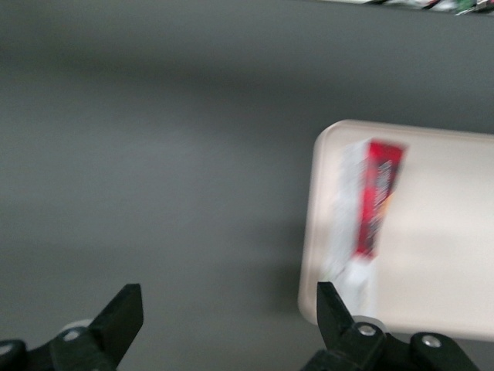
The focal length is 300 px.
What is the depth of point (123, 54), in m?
0.394
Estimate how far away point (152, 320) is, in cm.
40.9
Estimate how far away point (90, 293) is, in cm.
40.8
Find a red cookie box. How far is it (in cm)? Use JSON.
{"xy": [371, 209], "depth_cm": 37.9}
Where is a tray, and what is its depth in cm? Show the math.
Position in the image: (432, 256)
Edge pixels: (394, 330), (416, 128)
Size in pixels = sqrt((416 - 394)**2 + (330 - 128)**2) = 203 px
Physical size ~ 27.3 cm
Distance = focal length * physical size / size in pixels = 300 * 27.3 / 203 = 40.3 cm
